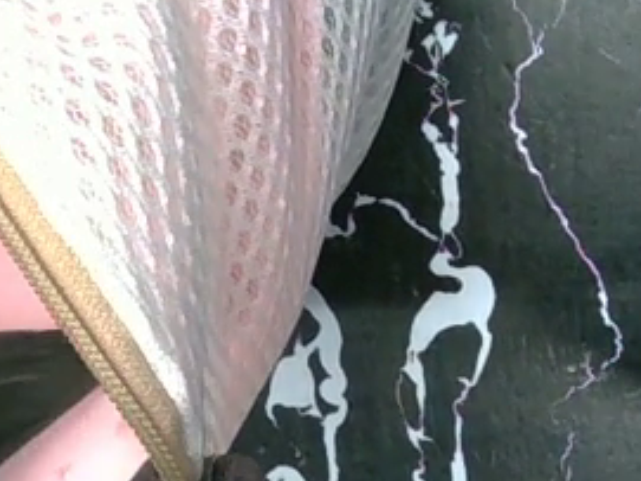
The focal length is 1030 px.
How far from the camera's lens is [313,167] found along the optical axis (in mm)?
166

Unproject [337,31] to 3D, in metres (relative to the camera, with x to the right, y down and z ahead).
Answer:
(0.002, -0.033, 0.172)

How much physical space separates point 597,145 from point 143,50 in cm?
12.5

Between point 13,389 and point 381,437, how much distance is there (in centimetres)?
13.6

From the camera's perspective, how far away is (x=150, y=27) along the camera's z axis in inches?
5.25

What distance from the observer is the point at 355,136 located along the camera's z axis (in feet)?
0.63

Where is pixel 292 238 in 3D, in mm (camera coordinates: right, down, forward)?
(-5, 0, 159)

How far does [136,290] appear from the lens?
0.12 meters

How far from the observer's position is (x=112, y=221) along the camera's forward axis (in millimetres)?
122

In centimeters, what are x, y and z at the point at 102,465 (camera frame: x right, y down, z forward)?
(-3.5, 3.6, 16.0)

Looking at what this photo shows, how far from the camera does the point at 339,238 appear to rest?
0.828 feet

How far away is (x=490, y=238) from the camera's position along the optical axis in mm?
238

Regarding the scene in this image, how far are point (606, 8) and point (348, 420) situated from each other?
0.11 metres

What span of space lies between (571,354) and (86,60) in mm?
145

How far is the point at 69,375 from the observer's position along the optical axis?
143mm

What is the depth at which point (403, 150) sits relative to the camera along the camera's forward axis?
24.3 centimetres
